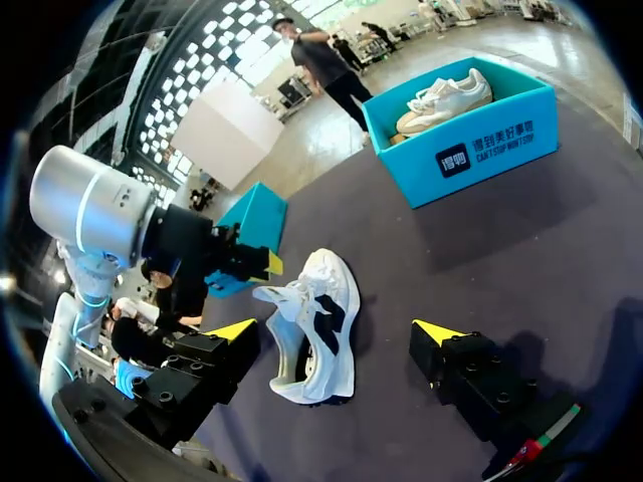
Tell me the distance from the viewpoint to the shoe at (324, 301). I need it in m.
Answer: 0.33 m
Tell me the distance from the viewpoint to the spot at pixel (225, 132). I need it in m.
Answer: 4.41 m
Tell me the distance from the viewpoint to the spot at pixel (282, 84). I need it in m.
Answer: 5.15 m
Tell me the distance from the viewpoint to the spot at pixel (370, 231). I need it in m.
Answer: 0.43 m
